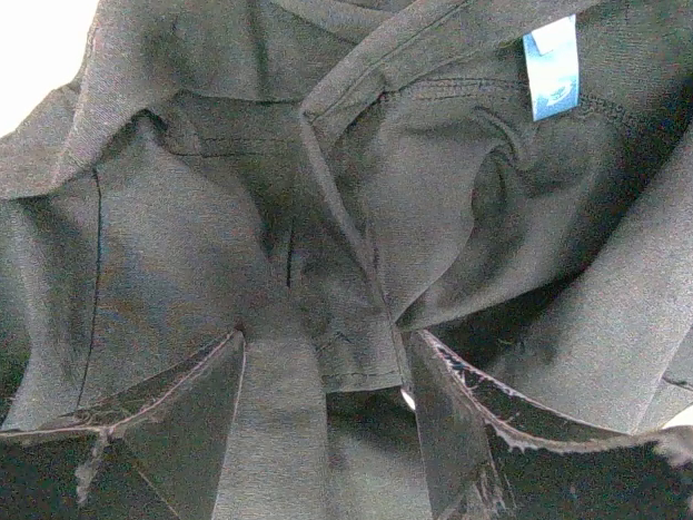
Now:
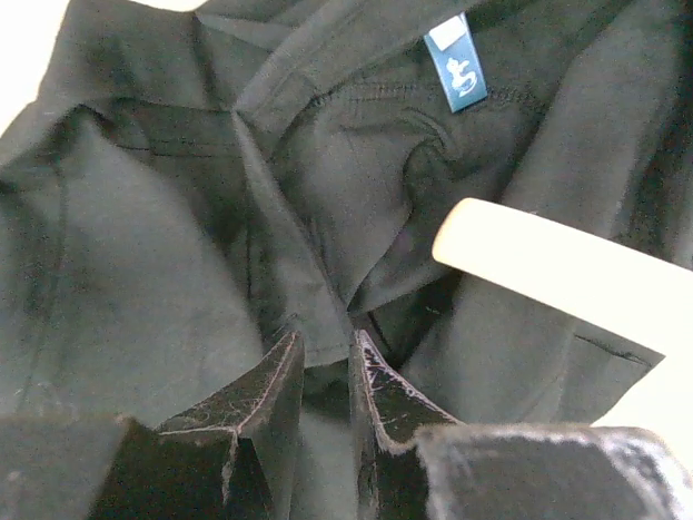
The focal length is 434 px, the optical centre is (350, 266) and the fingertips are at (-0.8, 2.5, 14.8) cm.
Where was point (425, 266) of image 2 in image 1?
[490, 287]
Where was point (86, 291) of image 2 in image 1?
[128, 313]
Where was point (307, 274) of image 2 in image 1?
[356, 287]
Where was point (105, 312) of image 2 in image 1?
[147, 335]
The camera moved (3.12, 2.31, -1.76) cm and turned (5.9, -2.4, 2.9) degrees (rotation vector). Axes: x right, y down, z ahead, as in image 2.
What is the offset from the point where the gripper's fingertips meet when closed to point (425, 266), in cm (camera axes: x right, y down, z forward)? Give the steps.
Same point in image 1: (490, 287)
Lens distortion: small
Corrected for the turn = (490, 287) rotated by (-5.9, 2.4, -2.9) degrees = (514, 325)
Shift in x = 514 − 425 = 89 px
Pixels from centre = 514 − 350 = 164 px
Depth = (focal length × move right − pixels from centre × move ahead) / shift = (434 × 3.12 − 164 × (-1.76)) / 89 = (1354.08 − (-288.64)) / 89 = 1642.72 / 89 = 18.5 cm
Right of the camera = (x − centre x) × depth / focal length = (425 − 350) × 18.5 / 434 = 3.2 cm
Down from the camera = (y − centre y) × depth / focal length = (266 − 266) × 18.5 / 434 = 0.0 cm
From the fingertips = (right, down, depth) − fingertips = (3.2, 0.0, 18.5) − (-0.8, 2.5, 14.8) = (4.0, -2.5, 3.7) cm
Would closing now pinch that exact spot? no
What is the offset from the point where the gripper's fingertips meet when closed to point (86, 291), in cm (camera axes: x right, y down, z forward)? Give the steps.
Same point in image 1: (128, 313)
Lens distortion: small
Corrected for the turn = (128, 313) rotated by (-5.9, 2.4, -2.9) degrees = (151, 368)
Shift in y = 368 − 291 = 77 px
Pixels from centre = 368 − 266 = 102 px
Depth = (focal length × move down − pixels from centre × move ahead) / shift = (434 × 2.31 − 102 × (-1.76)) / 77 = (1002.54 − (-179.52)) / 77 = 1182.06 / 77 = 15.4 cm
Right of the camera = (x − centre x) × depth / focal length = (86 − 350) × 15.4 / 434 = -9.4 cm
Down from the camera = (y − centre y) × depth / focal length = (291 − 266) × 15.4 / 434 = 0.9 cm
From the fingertips = (right, down, depth) − fingertips = (-9.4, 0.9, 15.4) − (-0.8, 2.5, 14.8) = (-8.6, -1.6, 0.6) cm
Would closing now pinch that exact spot? no
